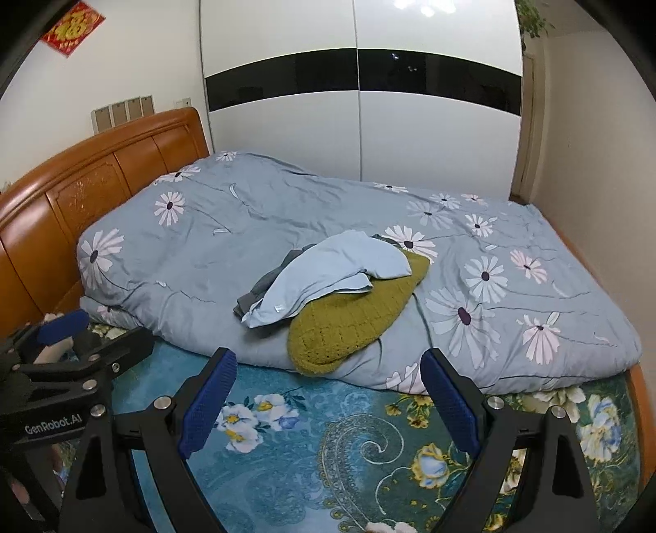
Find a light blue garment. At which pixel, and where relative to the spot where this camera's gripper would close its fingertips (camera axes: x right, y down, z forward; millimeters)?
[328,275], offset (6, -49, 450)

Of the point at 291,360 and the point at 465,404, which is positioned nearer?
the point at 465,404

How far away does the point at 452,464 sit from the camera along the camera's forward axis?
31.1 cm

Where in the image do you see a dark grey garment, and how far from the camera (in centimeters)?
[263, 291], 57.3 centimeters

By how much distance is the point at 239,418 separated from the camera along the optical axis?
42.4cm

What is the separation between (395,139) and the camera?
4.210 ft

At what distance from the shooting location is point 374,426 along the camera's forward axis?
0.40 meters

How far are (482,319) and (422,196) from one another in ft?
2.56

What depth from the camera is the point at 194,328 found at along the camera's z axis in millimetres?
543

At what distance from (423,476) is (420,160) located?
1.53 m

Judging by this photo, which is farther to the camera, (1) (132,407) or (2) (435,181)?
(2) (435,181)

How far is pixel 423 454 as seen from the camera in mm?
340

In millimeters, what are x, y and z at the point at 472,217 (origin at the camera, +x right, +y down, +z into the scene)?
(630, -273, 922)

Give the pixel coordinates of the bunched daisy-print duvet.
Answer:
(205, 246)

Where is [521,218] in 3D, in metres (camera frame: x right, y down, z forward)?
(0.953, -0.304, 0.923)

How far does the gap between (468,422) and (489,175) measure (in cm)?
169.9

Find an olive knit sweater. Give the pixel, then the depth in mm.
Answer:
(353, 320), 505 mm

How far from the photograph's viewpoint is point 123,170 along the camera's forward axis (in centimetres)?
75.7

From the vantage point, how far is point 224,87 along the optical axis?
1.23 metres

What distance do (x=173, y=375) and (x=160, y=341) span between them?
0.441 feet

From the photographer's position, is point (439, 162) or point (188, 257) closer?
point (188, 257)
